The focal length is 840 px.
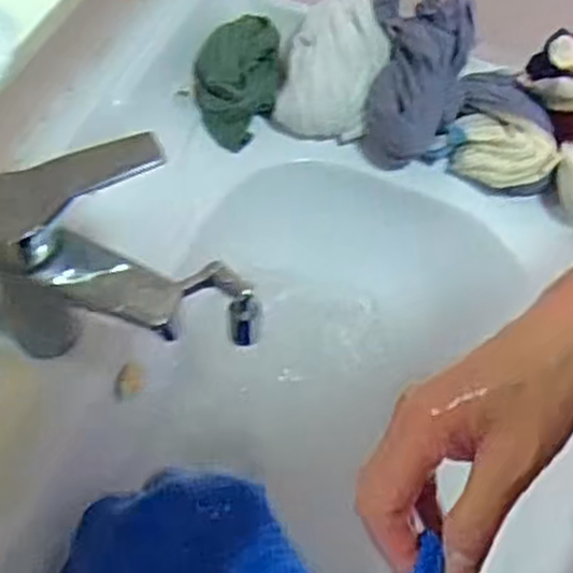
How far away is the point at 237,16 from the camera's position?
0.812m

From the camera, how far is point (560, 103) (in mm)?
736

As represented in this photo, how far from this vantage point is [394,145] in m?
0.758

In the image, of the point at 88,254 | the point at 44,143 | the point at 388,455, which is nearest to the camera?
the point at 388,455

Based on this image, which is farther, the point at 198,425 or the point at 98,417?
the point at 198,425

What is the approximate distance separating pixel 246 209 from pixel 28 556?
33.6 centimetres

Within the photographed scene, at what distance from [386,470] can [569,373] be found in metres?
0.089

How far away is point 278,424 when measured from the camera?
76.6 centimetres

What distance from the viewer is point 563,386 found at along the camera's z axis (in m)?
0.369

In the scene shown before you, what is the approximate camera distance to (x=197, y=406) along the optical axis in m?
0.746

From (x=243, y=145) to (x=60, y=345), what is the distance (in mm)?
251

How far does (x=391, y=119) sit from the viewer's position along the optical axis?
749 millimetres

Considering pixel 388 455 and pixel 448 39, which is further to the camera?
pixel 448 39

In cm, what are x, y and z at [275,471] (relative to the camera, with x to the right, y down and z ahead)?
(-1.0, 15.6, 75.1)

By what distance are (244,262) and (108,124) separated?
0.178m

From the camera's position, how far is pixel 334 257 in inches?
31.30

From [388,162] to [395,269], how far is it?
4.04 inches

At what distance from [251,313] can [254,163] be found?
20.2 cm

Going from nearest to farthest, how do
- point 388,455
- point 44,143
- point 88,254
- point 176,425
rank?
1. point 388,455
2. point 88,254
3. point 44,143
4. point 176,425

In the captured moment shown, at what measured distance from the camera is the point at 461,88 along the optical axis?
75.6cm

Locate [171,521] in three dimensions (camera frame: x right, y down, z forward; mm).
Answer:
(-76, 153, 577)

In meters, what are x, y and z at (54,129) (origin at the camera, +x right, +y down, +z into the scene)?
(-0.188, -0.128, 0.667)

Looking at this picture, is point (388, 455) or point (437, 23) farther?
point (437, 23)
